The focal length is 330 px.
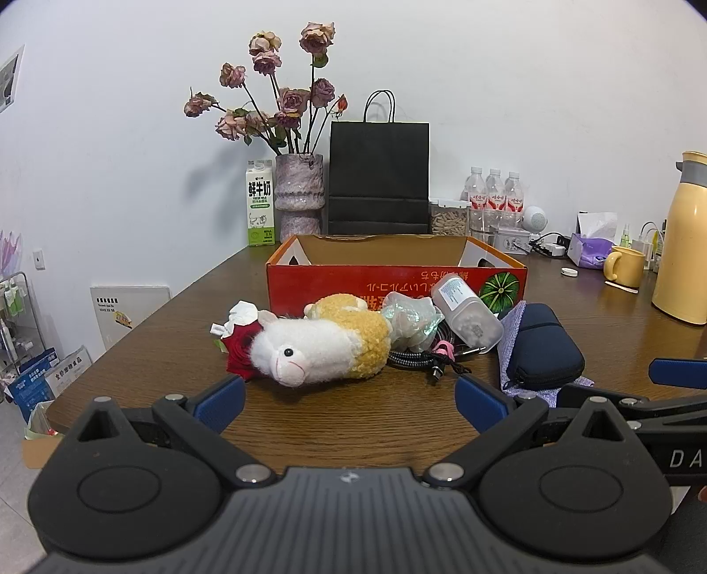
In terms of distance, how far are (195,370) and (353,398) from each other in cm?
15.9

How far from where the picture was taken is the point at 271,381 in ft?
0.926

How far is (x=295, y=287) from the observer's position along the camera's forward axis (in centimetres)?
38.4

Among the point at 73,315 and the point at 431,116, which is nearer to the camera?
the point at 431,116

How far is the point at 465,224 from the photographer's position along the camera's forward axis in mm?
819

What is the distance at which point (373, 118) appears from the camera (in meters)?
0.835

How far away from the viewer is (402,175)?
0.781m

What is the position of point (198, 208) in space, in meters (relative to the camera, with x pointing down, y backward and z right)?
(-0.276, -0.936, -0.481)

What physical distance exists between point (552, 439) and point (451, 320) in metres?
0.231

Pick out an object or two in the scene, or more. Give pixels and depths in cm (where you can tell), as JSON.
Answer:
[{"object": "red cardboard box", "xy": [336, 287]}, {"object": "wire rack", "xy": [18, 318]}, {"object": "brown wooden table", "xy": [345, 424], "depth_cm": 23.3}, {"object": "plain white wall", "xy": [486, 66], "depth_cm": 75.4}]

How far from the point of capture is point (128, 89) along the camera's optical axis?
788mm

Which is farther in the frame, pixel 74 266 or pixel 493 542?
pixel 74 266

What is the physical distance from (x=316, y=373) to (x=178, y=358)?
0.562ft

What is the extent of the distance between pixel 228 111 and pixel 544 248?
90.4cm

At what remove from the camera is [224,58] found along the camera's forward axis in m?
0.770

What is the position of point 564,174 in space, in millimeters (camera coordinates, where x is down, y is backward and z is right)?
(-390, -847, 687)

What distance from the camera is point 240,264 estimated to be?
67.4cm

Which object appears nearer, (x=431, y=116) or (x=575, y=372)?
(x=575, y=372)
